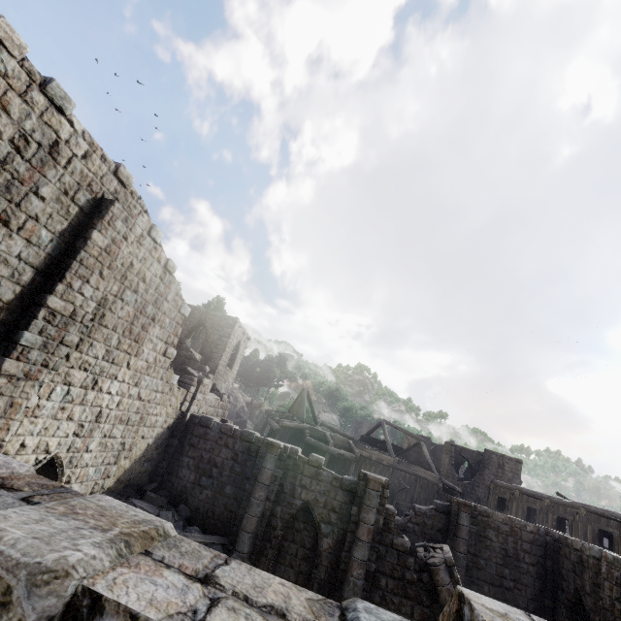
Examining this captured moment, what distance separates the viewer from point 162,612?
1.18 meters

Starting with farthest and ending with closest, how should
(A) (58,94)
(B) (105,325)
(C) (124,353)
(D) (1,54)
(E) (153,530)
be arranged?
(C) (124,353), (B) (105,325), (A) (58,94), (D) (1,54), (E) (153,530)

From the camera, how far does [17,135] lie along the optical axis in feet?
21.4

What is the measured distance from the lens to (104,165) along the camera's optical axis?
8.48 metres

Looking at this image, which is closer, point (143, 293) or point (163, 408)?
point (143, 293)

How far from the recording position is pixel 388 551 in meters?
12.6

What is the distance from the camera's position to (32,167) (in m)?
6.89

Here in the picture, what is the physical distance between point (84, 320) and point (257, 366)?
64143 mm

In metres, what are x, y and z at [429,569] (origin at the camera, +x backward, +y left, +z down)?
(-12.16, -4.65, 10.12)

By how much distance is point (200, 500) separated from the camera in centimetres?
1402

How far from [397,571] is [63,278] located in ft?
50.7

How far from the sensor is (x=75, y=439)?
9695 millimetres

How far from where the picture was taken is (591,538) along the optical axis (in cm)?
1823

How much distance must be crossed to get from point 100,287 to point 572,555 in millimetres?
22532

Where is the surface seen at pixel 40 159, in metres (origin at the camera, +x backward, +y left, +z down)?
(-7.00, 6.09, -3.40)

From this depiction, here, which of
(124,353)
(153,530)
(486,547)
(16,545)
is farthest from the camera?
(486,547)

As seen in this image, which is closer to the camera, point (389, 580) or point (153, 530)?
point (153, 530)

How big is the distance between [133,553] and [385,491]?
14.0 meters

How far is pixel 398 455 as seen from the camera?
36438 millimetres

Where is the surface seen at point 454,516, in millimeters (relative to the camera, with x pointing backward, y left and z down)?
(-16781, -7788, 11144)

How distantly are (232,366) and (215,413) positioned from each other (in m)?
12.5

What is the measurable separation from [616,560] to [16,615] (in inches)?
744

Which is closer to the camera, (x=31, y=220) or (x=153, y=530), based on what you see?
(x=153, y=530)
